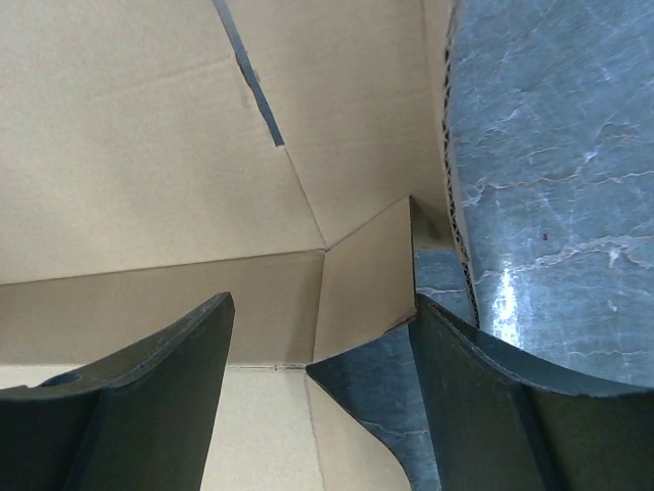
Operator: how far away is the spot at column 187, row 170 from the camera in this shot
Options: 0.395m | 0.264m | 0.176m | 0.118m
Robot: 0.176m
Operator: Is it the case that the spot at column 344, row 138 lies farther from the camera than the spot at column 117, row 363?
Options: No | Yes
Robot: Yes
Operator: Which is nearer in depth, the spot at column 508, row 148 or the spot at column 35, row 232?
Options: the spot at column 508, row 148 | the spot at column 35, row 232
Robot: the spot at column 508, row 148
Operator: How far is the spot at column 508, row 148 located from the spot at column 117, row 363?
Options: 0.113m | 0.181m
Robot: 0.181m
